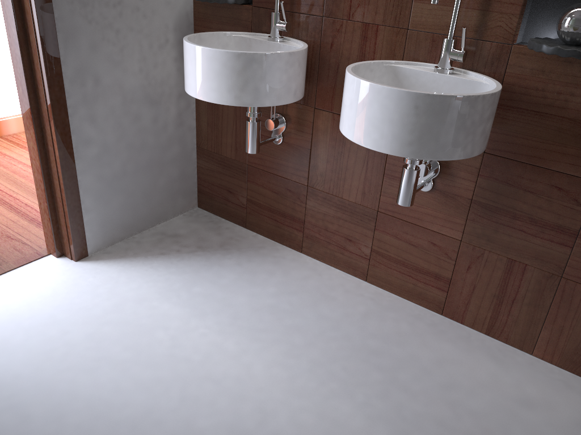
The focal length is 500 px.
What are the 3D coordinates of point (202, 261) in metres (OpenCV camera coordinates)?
(-0.36, 0.18, 2.06)

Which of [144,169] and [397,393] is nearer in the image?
[397,393]

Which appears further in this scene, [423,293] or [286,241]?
[286,241]

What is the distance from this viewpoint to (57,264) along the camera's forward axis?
1.97m

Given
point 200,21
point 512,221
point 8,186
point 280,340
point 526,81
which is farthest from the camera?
point 8,186

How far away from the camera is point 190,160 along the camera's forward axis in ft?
7.64

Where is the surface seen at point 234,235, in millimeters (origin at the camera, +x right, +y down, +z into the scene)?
(-253, 83, 2255)

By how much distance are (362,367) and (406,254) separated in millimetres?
469

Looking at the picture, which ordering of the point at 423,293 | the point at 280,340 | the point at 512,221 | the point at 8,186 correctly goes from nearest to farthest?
1. the point at 512,221
2. the point at 280,340
3. the point at 423,293
4. the point at 8,186

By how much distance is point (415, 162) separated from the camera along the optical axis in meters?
1.50

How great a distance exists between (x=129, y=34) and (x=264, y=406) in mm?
1387

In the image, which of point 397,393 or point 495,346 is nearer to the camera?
point 397,393

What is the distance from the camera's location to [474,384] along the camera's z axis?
1551 millimetres

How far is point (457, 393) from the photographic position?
1513 millimetres

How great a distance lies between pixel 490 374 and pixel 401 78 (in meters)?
0.97

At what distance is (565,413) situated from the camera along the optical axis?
4.84 feet

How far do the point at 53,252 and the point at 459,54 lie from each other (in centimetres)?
166

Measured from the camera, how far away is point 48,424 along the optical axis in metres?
1.32

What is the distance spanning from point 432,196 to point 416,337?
0.49 meters

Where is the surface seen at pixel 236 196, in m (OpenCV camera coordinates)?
(-0.24, -0.10, 2.28)

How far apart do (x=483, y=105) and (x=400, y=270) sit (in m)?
0.81

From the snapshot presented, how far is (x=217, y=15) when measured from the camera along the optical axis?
6.53 feet

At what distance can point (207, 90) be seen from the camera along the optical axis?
159 cm
